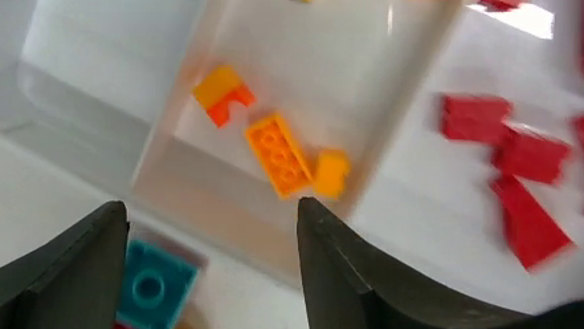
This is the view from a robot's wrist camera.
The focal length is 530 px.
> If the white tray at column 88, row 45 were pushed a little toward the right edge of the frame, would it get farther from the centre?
no
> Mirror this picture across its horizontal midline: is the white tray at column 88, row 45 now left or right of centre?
left
